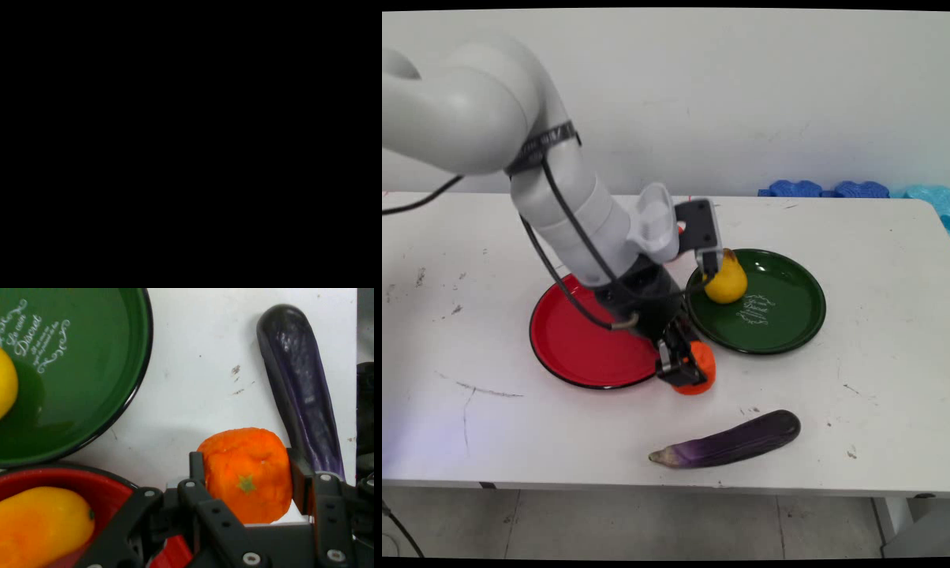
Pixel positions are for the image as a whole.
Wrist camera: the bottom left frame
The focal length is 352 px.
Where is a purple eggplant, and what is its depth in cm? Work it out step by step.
Location: (301, 384)
Opposite edges: (276, 402), (328, 387)
Span in the image = √((328 − 276)² + (402 − 387)²) = 54 px
True span ≈ 4.3 cm
Depth = focal length × true span / span in the image = 352 × 4.3 / 54 = 28.0 cm
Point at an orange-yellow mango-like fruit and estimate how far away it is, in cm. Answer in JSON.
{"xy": [40, 524], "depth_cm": 24.5}
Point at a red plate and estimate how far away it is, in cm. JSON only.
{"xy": [70, 483], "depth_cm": 27.2}
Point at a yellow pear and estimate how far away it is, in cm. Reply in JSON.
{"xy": [6, 381], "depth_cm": 27.0}
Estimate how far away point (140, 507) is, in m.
0.130
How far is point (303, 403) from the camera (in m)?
0.279
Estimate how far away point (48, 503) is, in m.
0.252
